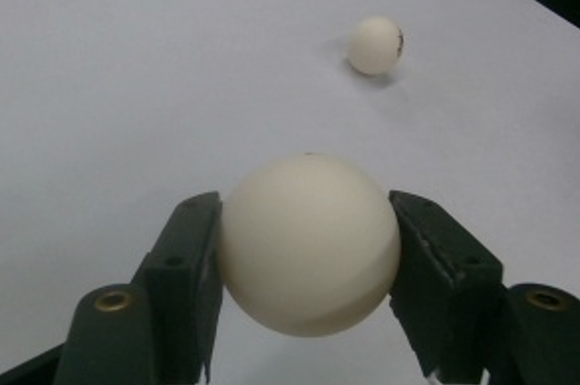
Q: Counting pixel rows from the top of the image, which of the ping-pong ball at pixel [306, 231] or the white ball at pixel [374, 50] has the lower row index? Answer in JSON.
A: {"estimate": "the white ball"}
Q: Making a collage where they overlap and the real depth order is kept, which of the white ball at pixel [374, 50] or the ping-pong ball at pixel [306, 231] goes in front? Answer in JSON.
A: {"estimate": "the ping-pong ball"}
